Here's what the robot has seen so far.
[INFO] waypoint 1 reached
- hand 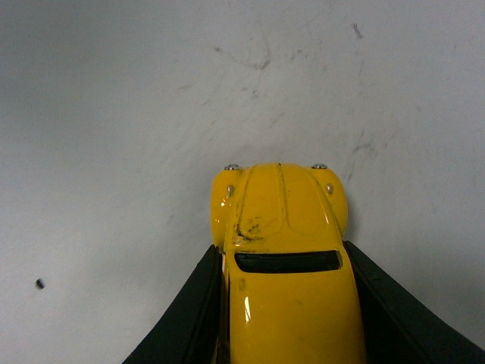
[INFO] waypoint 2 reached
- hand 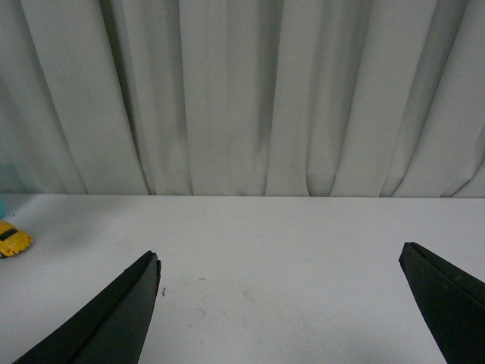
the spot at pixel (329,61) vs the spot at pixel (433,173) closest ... spot at pixel (329,61)
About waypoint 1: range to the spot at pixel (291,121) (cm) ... 13.5
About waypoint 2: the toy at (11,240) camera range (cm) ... 45.7
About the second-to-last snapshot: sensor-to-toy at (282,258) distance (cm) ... 8.4
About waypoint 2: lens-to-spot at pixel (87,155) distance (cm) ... 55.8
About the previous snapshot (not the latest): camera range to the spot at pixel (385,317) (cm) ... 7.0
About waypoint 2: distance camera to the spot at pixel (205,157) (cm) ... 55.7
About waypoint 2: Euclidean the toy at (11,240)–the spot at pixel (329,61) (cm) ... 55.5
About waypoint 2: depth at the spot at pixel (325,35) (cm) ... 43.0
